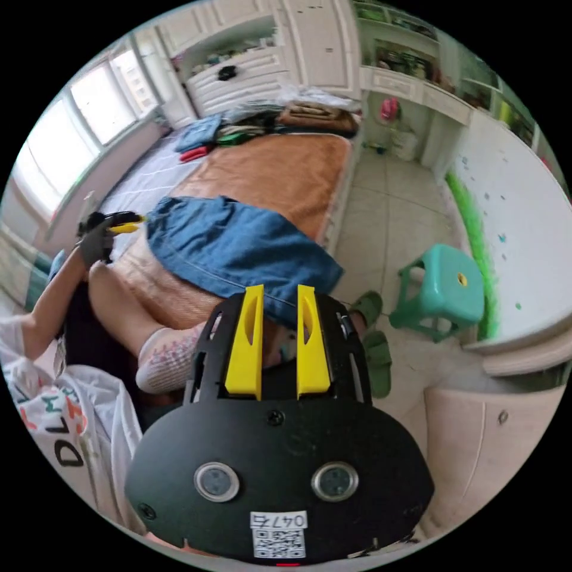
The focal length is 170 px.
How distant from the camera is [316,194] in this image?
1.287ft

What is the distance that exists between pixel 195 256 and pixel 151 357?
23.8cm

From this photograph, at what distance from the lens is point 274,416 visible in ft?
0.158

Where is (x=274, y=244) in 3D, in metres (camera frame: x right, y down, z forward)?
(-0.027, -0.093, 0.317)

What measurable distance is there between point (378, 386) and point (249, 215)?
834mm

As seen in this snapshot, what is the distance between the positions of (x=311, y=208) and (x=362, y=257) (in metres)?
0.644

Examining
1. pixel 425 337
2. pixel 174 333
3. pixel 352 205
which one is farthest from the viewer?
pixel 352 205

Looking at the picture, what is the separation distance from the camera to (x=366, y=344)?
2.270 feet

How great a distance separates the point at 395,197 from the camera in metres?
1.027

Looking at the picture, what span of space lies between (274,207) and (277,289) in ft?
0.757

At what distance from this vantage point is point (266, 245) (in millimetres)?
318

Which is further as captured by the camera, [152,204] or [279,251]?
[152,204]

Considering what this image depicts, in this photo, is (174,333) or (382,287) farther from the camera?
(382,287)

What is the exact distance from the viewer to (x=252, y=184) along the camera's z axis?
0.455 metres

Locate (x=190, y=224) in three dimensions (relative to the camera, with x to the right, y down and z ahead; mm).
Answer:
(-279, -191, 405)

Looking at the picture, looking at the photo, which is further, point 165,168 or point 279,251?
point 165,168

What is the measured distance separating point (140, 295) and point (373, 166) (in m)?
1.876

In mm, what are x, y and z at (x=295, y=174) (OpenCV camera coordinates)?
(21, -361, 444)

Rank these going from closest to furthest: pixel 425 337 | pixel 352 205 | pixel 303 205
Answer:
pixel 303 205 → pixel 425 337 → pixel 352 205

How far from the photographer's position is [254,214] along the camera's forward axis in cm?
34.9

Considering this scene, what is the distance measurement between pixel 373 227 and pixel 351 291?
479mm

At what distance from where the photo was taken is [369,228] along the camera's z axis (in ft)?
3.143

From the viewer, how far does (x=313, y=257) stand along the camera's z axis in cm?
32.0
